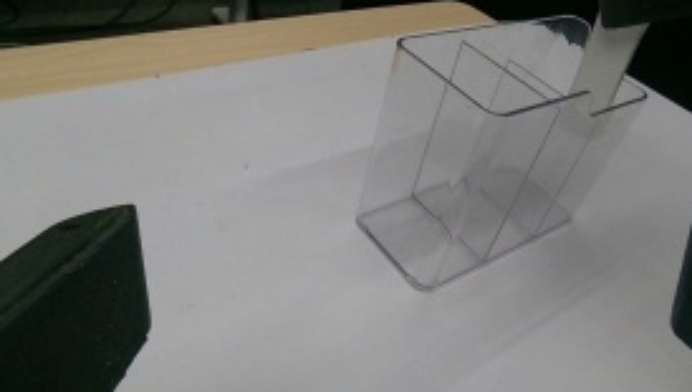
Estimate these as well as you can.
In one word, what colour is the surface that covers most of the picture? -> White
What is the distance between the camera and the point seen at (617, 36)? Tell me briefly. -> Looks like 24.0cm.
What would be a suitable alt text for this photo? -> A clear plastic container with dividers stands on a white surface between dark gripper fingers.
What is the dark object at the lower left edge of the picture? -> It looks like one of the gripper's fingers.
